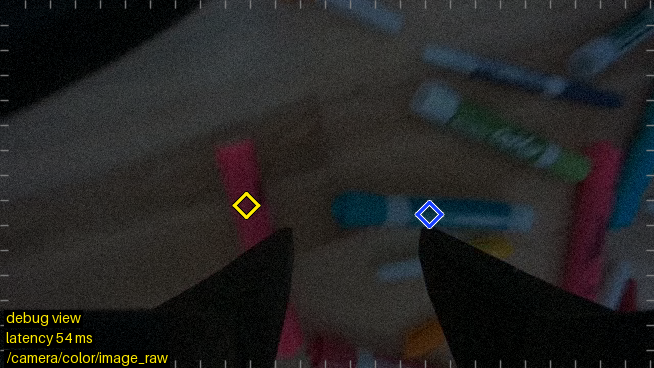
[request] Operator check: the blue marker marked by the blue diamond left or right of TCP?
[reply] right
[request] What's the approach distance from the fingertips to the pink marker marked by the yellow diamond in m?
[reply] 0.061
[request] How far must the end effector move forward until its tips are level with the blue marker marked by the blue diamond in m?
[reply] 0.073
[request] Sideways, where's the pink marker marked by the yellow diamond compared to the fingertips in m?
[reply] left: 0.053
